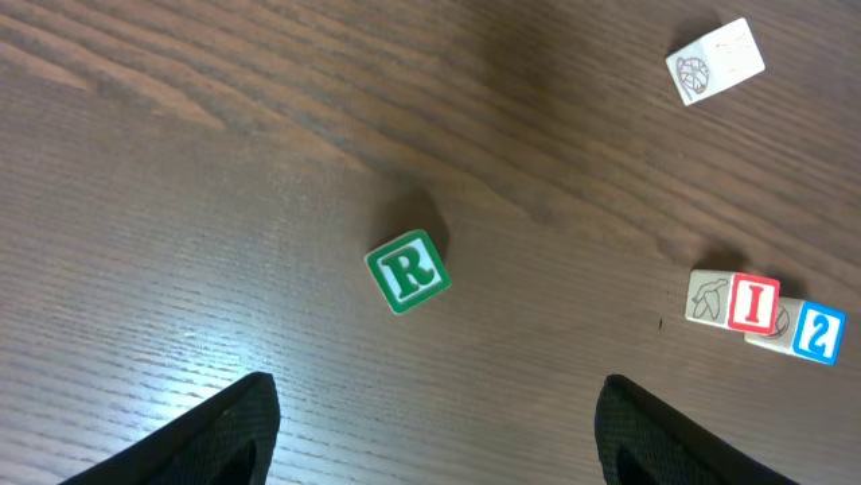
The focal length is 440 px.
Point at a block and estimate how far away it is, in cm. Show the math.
Location: (405, 263)
Edge pixels: (392, 241), (425, 301)
Apparent size = √((425 − 392)² + (301 − 241)²) = 68 px
Real size ≈ 3.1 cm
Distance from the camera = focal length × real size / apparent size = 440 × 3.1 / 68 = 20.1 cm
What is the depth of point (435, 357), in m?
0.227
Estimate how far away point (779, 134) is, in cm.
26.7
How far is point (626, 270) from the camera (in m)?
0.247
